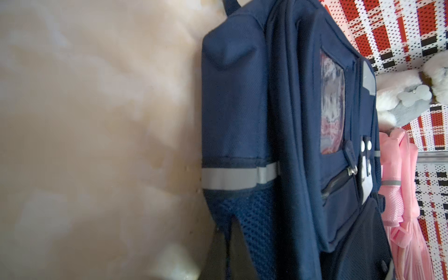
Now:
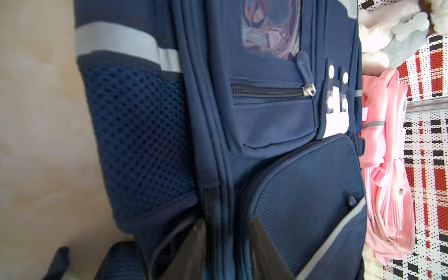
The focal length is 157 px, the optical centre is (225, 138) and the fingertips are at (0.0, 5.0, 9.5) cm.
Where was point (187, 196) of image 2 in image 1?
out of view
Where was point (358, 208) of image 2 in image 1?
[389, 274]
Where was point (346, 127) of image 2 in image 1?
[371, 188]
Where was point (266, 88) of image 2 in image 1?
[331, 181]
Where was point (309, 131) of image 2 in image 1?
[355, 207]
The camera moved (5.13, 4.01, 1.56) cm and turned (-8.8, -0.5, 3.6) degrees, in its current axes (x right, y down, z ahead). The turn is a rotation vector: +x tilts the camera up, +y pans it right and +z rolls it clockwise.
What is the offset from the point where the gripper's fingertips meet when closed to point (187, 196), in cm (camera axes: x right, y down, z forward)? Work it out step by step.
Match in image 1: out of view, so can't triangulate
Estimated depth ≈ 8.0 cm
Right of the camera ≈ -1.9 cm
Down from the camera ≈ 2.8 cm
From the fingertips = (right, down, depth) − fingertips = (-1.9, 2.8, 8.0) − (0.0, 5.0, 9.5) = (-1.9, -2.2, -1.5) cm
Between the fingers? no
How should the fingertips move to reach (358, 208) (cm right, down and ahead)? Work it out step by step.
Match in image 1: (389, 274)
Lens distortion: small, but non-square pixels can throw off triangulation
Estimated depth ≈ 20.7 cm
Right of the camera ≈ 17.5 cm
Down from the camera ≈ 8.6 cm
From the fingertips = (right, down, depth) − fingertips = (17.5, 8.6, 20.7) − (0.0, 5.0, 9.5) = (17.5, 3.6, 11.2) cm
Between the fingers? no
